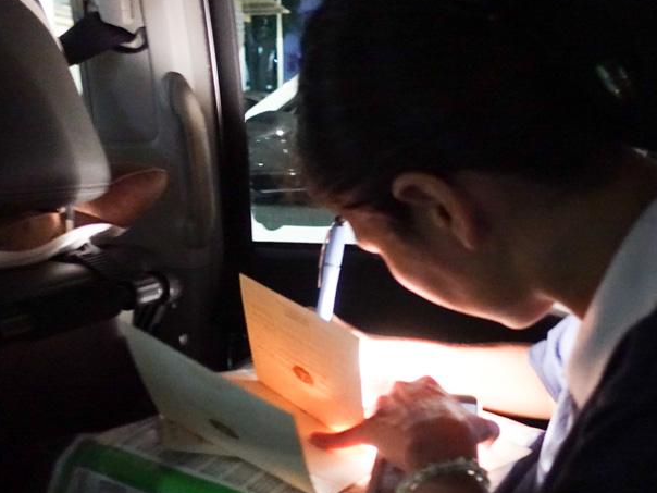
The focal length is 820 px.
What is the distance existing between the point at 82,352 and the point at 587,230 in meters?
0.68

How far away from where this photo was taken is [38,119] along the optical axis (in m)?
0.94

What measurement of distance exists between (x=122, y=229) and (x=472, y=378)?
0.57 metres

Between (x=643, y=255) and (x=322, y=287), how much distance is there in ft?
1.72

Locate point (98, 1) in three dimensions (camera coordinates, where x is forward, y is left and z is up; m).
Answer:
(1.33, 0.37, 0.40)

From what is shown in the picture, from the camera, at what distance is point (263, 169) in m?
1.56

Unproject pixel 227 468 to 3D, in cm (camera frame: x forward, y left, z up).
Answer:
(87, 11, -24)

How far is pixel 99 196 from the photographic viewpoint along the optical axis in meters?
1.08

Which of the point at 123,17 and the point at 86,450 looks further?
the point at 123,17

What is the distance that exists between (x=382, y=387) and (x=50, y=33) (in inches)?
23.9

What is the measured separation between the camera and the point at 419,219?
70 centimetres

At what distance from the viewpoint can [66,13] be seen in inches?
56.3

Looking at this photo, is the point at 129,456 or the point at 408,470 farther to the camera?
the point at 129,456

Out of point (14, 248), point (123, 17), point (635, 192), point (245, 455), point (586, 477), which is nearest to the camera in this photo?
point (586, 477)

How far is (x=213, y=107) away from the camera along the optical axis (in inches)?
57.0

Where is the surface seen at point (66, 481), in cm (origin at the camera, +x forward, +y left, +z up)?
(93, 30, -27)

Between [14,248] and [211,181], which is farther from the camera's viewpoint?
[211,181]

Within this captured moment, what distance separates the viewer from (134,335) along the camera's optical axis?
872 mm

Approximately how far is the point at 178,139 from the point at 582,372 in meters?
0.87

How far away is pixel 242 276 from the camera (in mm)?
969

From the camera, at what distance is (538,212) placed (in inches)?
26.7

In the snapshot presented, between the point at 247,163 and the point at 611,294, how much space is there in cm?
95

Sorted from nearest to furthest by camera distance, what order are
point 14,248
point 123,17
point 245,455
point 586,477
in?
point 586,477
point 245,455
point 14,248
point 123,17
